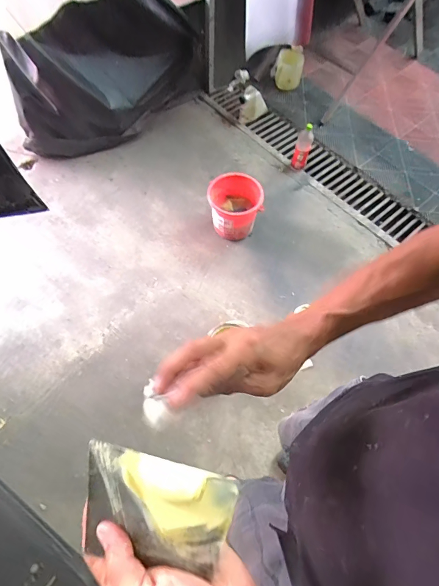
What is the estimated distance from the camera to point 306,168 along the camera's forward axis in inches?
77.29

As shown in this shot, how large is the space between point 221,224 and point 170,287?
1.223 feet

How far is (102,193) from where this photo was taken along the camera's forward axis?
5.749 ft

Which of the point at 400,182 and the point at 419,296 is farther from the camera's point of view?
the point at 400,182

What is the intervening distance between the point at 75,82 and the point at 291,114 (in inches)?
51.09

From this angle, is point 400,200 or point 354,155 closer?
point 400,200

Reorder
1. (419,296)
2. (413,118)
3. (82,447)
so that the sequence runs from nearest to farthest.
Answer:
(419,296)
(82,447)
(413,118)

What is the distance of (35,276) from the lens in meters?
1.550

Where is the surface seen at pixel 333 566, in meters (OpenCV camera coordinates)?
(0.110, 0.264, 0.335)

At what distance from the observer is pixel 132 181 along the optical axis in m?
1.784

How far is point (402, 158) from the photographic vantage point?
2.004 m

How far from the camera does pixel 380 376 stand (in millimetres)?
555

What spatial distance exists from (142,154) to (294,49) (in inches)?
43.43

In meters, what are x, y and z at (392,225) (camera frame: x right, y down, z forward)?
(0.920, -0.357, 1.842)

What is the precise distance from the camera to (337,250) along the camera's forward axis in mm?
1728

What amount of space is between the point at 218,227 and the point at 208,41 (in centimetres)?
117.6

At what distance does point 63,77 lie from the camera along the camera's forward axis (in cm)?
157.3

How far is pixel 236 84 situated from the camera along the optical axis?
2.295m

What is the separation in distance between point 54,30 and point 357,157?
166.8 centimetres

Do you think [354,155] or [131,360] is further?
[354,155]

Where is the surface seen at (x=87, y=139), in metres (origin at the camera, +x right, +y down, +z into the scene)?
(-0.691, -0.803, 1.818)

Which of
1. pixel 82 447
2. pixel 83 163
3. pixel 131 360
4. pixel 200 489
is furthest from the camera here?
pixel 83 163

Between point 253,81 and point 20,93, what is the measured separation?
55.63 inches
